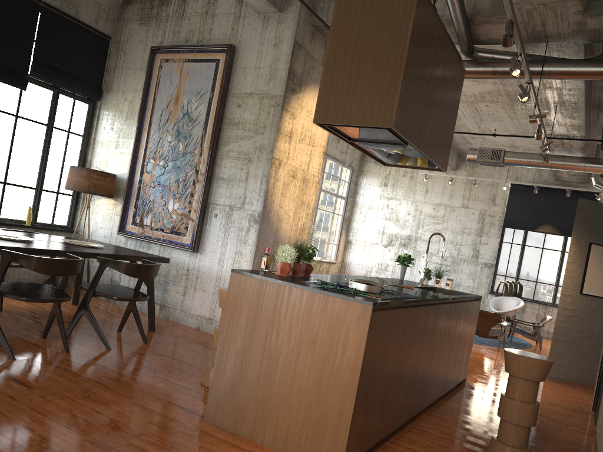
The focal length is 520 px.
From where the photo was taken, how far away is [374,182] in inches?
728

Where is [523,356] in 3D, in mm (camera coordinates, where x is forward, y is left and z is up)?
(4404, -1876, -963)

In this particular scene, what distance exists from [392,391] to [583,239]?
6.18m

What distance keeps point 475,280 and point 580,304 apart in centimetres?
769

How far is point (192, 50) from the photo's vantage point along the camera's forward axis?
807cm

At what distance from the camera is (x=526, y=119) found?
12.2 m

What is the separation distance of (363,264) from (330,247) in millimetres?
1387

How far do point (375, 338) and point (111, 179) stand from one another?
6007 mm

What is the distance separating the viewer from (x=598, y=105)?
10.4 meters

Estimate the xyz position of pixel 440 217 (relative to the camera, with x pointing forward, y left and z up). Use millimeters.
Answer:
(17286, -4593, 841)

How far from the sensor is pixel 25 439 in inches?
133

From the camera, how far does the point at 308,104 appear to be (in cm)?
788

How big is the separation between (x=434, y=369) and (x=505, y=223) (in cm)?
1189

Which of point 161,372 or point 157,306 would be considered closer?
point 161,372

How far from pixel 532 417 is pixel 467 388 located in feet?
9.04

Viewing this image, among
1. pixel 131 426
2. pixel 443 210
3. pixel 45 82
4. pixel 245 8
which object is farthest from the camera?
pixel 443 210

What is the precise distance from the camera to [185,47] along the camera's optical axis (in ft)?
26.4

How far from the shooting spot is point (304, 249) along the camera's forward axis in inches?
186

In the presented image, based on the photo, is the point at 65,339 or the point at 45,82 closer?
the point at 65,339

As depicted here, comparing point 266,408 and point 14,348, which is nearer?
point 266,408

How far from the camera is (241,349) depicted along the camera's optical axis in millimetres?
4137

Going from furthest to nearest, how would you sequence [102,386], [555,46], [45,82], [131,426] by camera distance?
[45,82] > [555,46] > [102,386] > [131,426]

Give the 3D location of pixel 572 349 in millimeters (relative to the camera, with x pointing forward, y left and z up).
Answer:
(8948, -4649, -1836)
